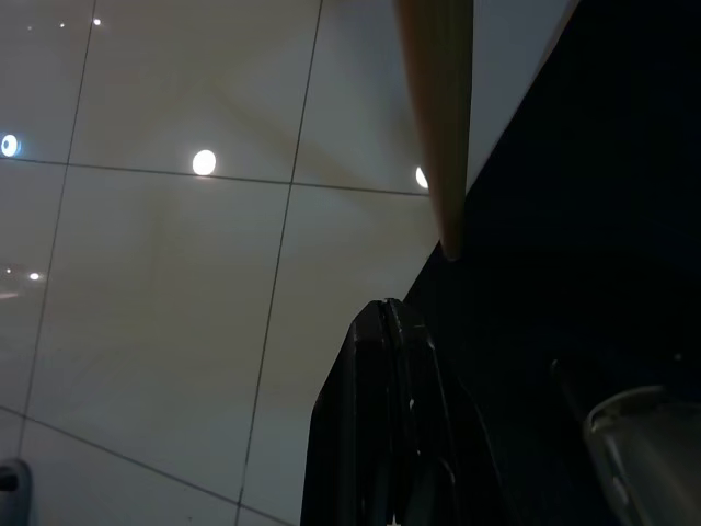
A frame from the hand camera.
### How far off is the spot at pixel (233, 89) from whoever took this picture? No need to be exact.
0.88 m

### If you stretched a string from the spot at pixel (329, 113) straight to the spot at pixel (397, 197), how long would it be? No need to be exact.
0.22 m

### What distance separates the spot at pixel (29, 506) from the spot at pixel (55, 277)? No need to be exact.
0.52 m

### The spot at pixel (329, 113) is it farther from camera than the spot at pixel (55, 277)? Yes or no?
no

